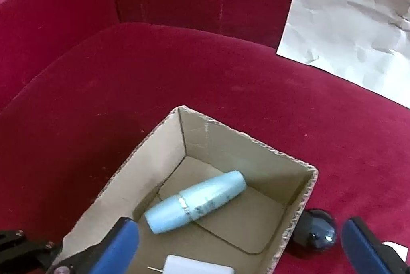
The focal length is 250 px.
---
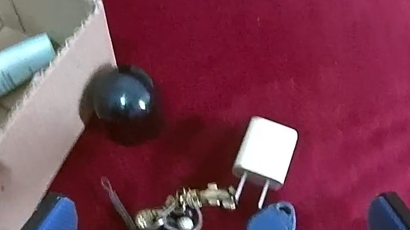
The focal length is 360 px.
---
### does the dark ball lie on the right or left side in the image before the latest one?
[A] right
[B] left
A

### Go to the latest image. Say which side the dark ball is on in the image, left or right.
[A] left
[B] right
A

